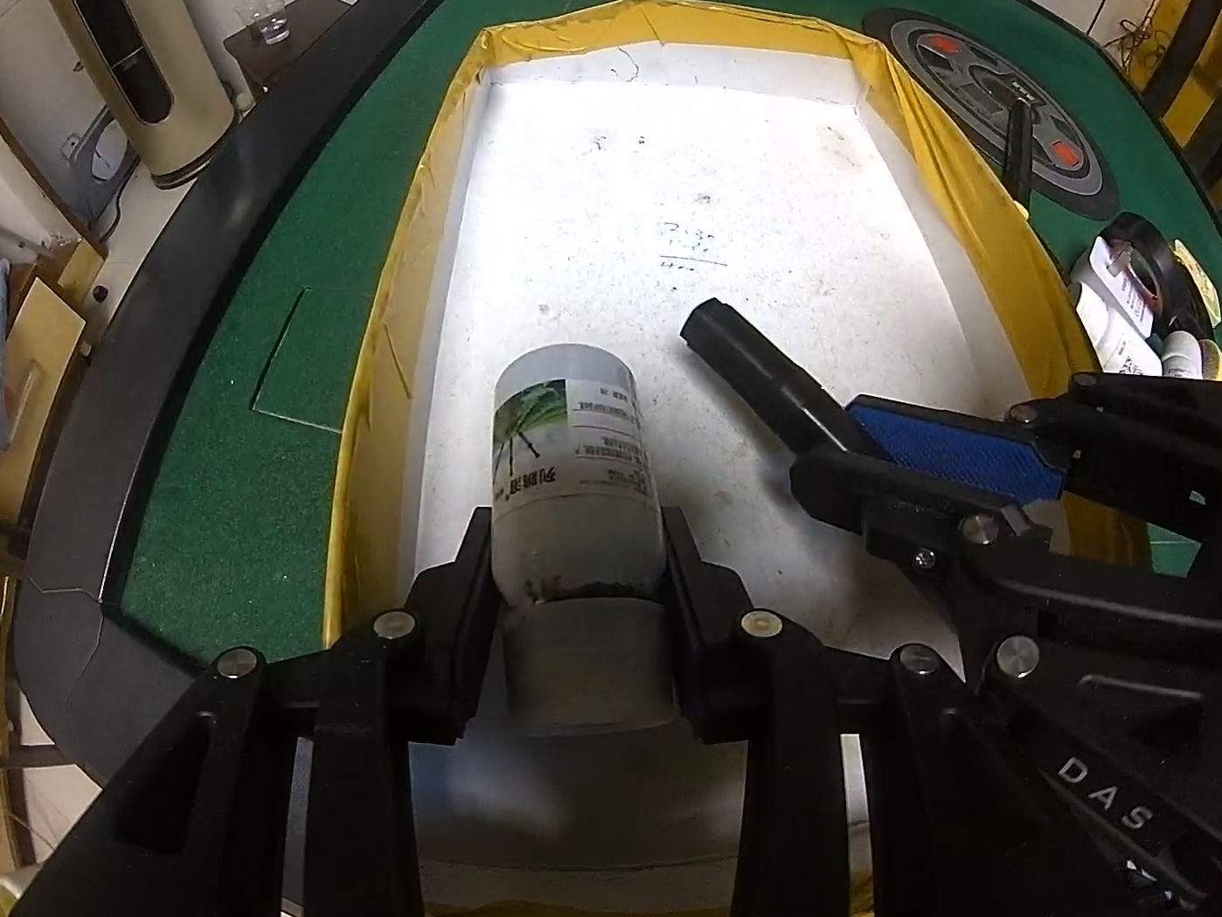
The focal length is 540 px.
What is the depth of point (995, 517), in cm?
7.2
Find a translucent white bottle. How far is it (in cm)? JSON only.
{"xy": [574, 527], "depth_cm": 9.0}
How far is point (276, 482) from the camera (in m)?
0.141
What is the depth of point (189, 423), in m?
0.149
